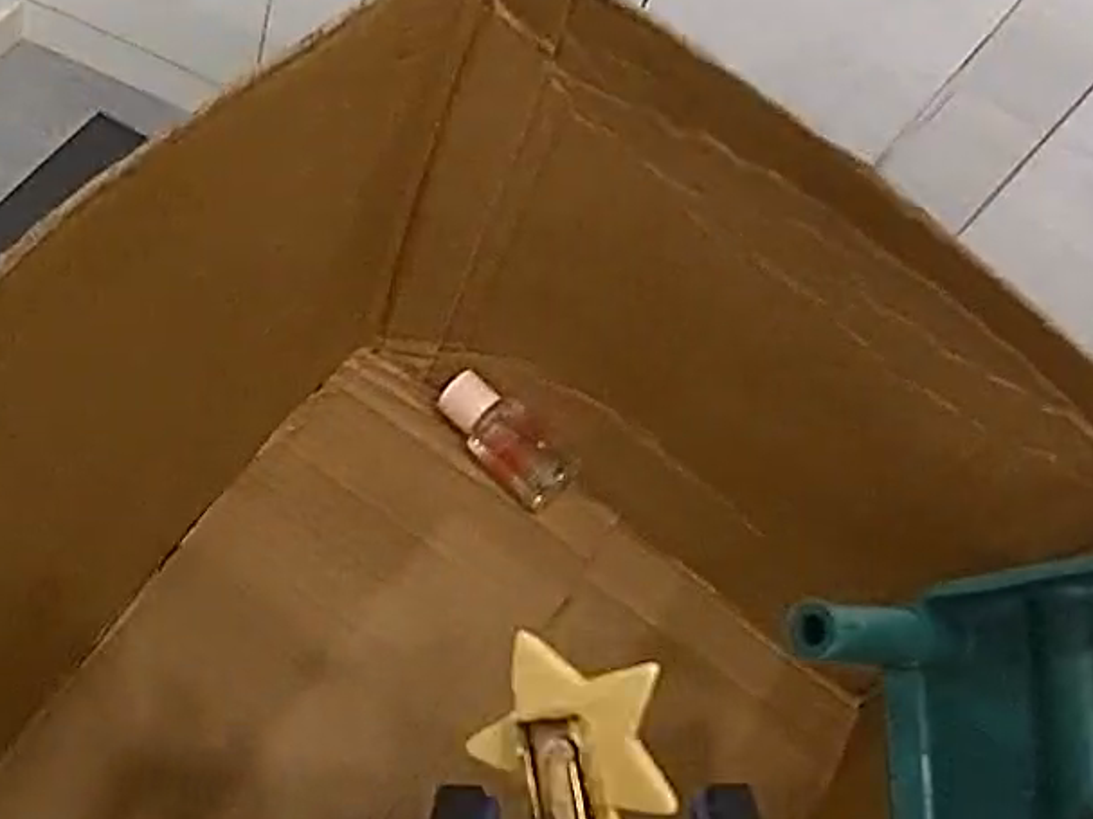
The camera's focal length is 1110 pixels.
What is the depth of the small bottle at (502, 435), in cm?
44.1
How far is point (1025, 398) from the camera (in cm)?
31.1
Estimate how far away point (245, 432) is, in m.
0.38
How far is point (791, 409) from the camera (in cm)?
36.8
